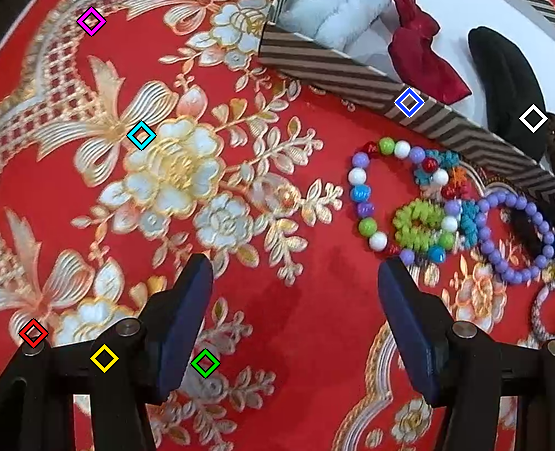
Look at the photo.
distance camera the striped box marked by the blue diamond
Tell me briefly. Close to 163 millimeters.
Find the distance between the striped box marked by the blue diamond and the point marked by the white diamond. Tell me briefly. Approximately 105 millimeters.
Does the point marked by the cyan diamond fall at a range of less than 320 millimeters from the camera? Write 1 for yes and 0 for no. 1
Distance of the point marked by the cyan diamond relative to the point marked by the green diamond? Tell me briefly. Straight line: 122 millimeters.
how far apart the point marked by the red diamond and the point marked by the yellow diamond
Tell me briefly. They're about 121 millimeters apart.
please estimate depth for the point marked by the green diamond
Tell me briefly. 158 millimeters.
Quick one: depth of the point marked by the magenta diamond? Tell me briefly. Roughly 170 millimeters from the viewpoint.
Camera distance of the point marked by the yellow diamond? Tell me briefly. I'd estimate 69 millimeters.
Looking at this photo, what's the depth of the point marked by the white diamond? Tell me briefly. It's roughly 176 millimeters from the lens.
